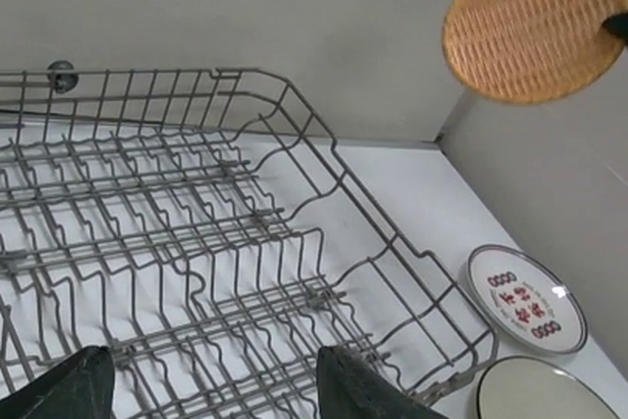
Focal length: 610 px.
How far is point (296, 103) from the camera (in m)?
0.848
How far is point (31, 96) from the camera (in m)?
0.642
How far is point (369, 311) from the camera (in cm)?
67.8
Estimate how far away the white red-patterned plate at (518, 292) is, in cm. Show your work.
Real span ~ 18.2 cm
Opposite edges: (472, 253), (581, 347)
Apparent span = sqrt((581 - 472)**2 + (347 - 253)**2) = 144 px
Distance from the camera = focal length * real span / apparent span = 610 * 18.2 / 144 = 77.1 cm
